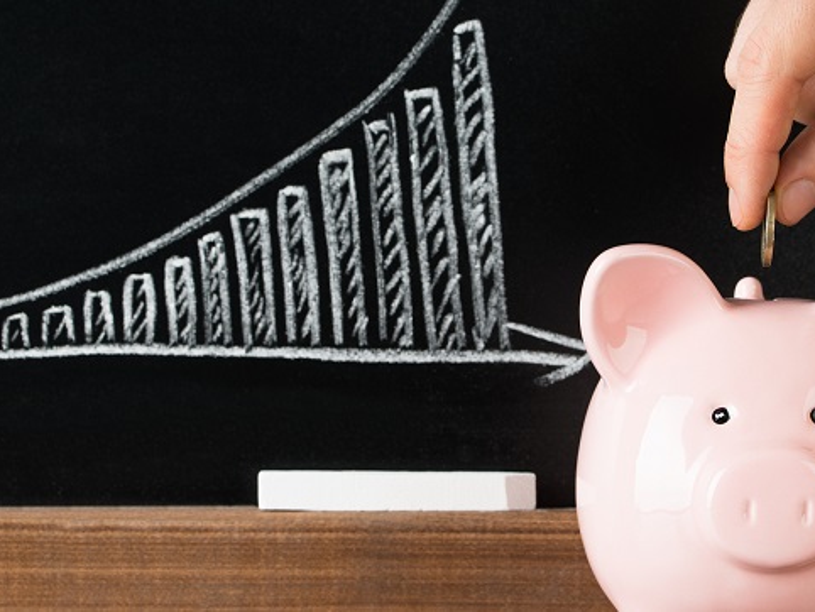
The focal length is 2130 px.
1. Does the width of the piggy bank ear at (x=638, y=305) exceed 80 mm? (Y/N)
N
2. Tell me how far into the scene the piggy bank ear at (x=638, y=305) sits, measured from the camera. (in mm)
762 mm
